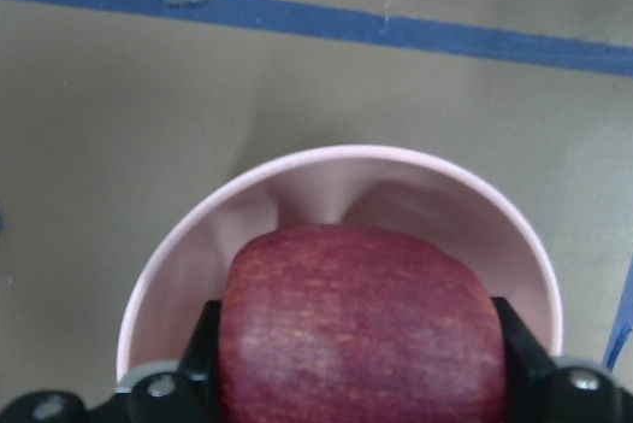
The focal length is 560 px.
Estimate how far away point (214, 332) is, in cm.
13.5
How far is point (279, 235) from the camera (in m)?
0.15
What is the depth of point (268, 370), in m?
0.12
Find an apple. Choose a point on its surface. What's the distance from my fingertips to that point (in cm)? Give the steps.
Where the fingertips would meet: at (354, 328), depth ~ 15.9 cm
Apple: at (361, 356), depth ~ 12.2 cm
Forward = object depth - fingertip depth = 12.2 - 15.9 = -3.7 cm
Right of the fingertips ~ -0.1 cm
Down from the fingertips ~ -0.3 cm
Distance = sqrt(forward**2 + right**2 + down**2) = sqrt((-3.7)**2 + (-0.1)**2 + (-0.3)**2) = 3.7 cm
